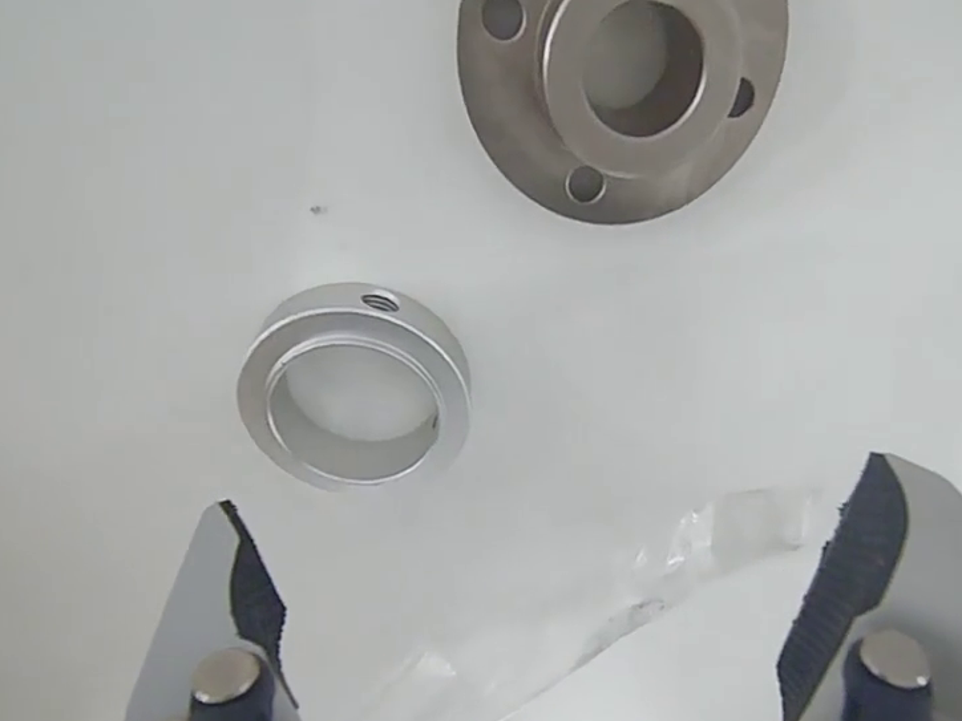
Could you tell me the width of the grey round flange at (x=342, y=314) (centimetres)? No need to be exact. 5
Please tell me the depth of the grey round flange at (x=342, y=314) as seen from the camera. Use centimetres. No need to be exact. 13
